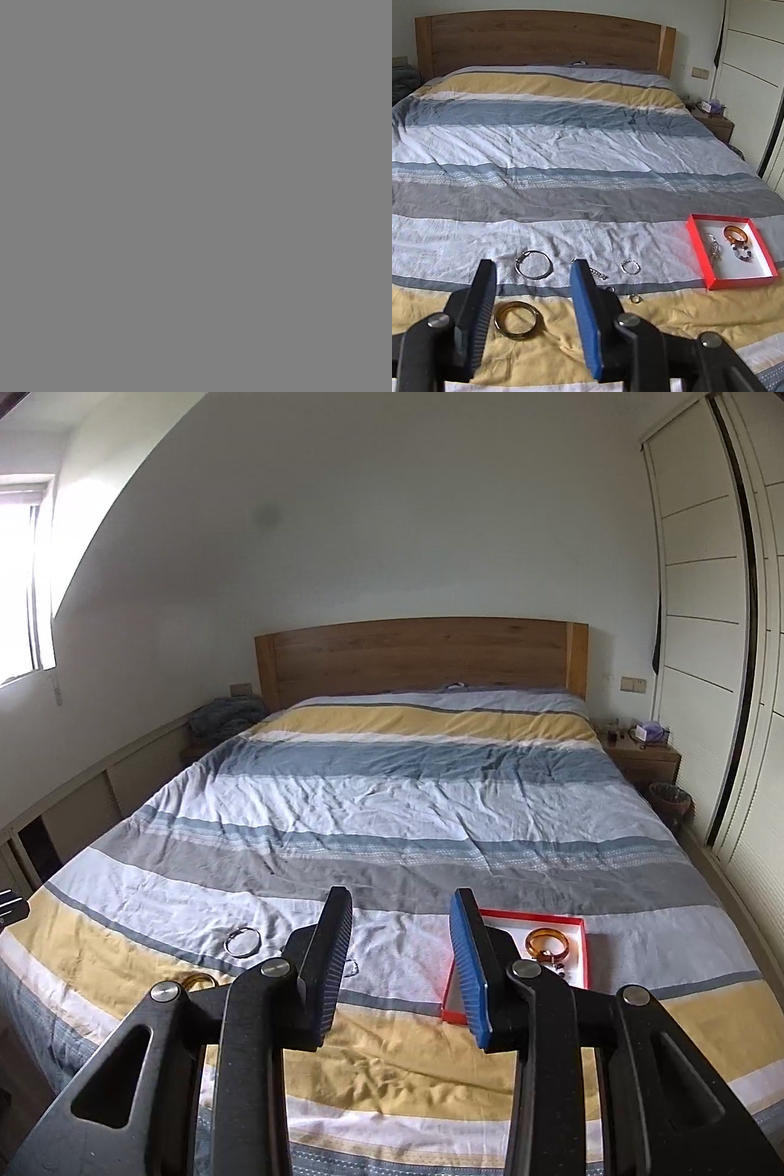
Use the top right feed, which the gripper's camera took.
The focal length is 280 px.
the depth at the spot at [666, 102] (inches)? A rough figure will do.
64 inches
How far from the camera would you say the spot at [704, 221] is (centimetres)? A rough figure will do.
70 centimetres
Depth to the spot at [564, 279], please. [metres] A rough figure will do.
0.52 metres
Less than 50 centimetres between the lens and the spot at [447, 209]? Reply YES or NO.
NO
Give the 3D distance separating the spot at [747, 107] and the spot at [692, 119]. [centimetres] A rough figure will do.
72 centimetres
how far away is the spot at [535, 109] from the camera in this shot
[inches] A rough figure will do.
50 inches
